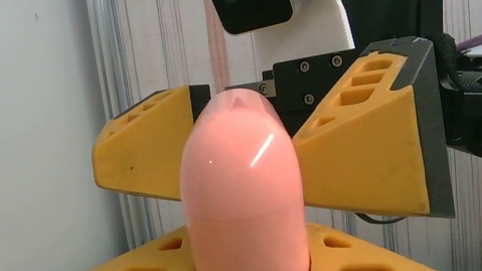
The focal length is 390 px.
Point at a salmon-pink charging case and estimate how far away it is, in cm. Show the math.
Location: (242, 197)
Opposite edges: (187, 223), (303, 210)
Size in the image = sqrt((303 - 187)^2 + (223 - 210)^2) = 117 px
True size: about 1.9 cm
Depth = focal length * true size / size in the image = 390 * 1.9 / 117 = 6.3 cm
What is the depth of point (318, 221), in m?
0.78
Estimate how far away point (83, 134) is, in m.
0.85
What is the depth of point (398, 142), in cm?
10.0
